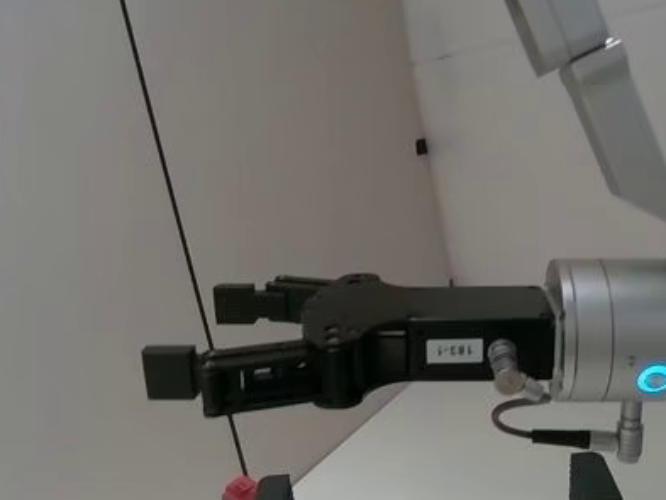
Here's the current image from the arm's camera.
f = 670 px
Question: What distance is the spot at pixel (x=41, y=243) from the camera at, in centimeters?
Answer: 41.3 centimeters

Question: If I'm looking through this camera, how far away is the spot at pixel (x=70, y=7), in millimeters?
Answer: 436 millimeters

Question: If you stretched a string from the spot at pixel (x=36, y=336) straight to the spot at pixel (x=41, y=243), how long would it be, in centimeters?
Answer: 5.5 centimeters

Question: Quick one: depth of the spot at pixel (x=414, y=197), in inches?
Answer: 30.3 inches

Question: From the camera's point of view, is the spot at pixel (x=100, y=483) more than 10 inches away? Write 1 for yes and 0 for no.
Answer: 1

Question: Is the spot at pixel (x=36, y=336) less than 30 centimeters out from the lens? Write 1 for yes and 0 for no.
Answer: 0

